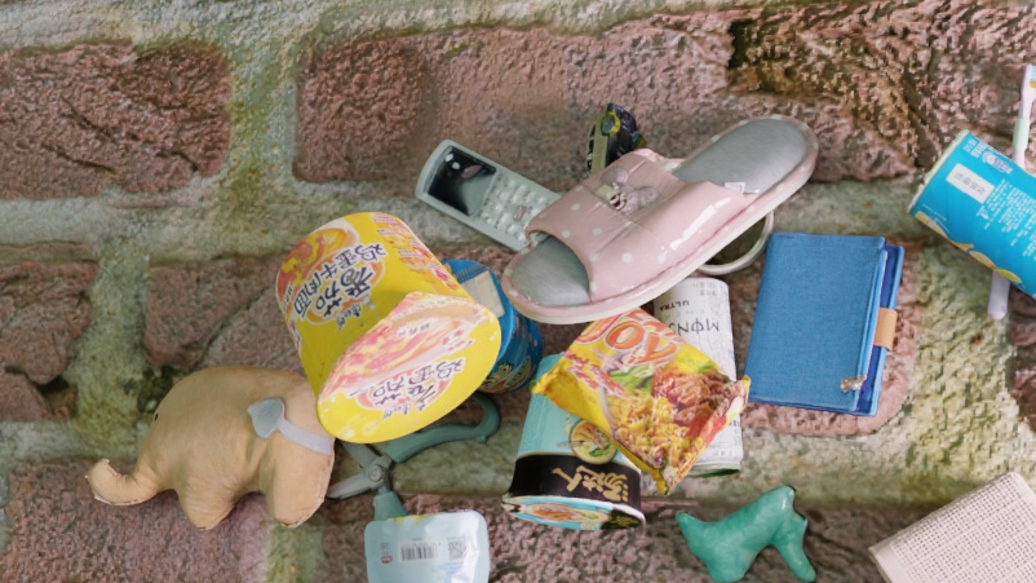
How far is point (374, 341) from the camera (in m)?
0.77
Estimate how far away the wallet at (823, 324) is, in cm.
88.7
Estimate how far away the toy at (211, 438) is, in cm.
100.2
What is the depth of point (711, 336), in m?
0.87
